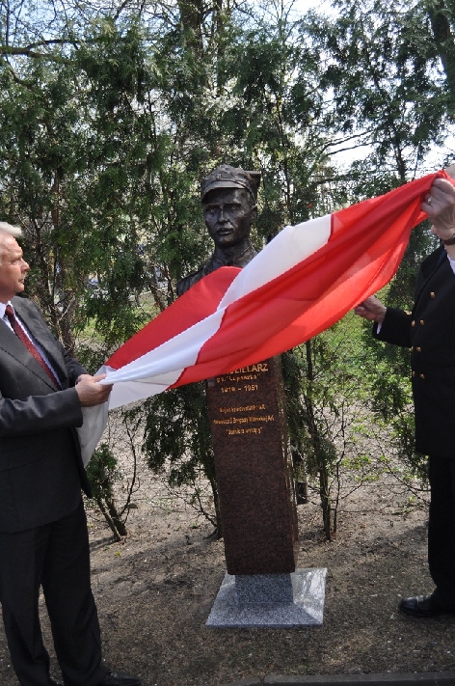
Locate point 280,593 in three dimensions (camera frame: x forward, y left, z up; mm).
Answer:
(3734, -317, -1510)

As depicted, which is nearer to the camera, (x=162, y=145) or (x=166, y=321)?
(x=166, y=321)

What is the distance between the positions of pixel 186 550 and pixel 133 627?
1.08 metres

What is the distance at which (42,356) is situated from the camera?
9.95 ft

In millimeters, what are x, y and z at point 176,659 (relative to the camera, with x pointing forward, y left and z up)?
(3465, 283, -1768)

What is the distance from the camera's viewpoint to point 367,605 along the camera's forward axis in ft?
12.4

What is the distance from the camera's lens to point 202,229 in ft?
15.4

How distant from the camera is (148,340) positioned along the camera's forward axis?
3328 mm

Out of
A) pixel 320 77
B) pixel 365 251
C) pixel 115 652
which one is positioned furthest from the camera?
pixel 320 77

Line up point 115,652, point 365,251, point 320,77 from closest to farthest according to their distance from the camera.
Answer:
point 365,251
point 115,652
point 320,77

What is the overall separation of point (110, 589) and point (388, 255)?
10.1ft

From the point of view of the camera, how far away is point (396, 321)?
3.45 meters

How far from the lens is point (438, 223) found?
2.78m

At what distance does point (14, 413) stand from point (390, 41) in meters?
3.51

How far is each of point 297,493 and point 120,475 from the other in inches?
59.4

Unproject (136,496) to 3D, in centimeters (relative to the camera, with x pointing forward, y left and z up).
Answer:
(630, 93, -156)

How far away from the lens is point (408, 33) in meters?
4.14

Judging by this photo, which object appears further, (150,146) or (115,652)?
(150,146)

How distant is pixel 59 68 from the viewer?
4801mm

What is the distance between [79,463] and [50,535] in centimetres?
36

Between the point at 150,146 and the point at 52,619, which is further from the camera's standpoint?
the point at 150,146

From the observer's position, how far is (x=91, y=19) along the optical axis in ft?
16.0

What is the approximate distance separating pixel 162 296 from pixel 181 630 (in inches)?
99.1
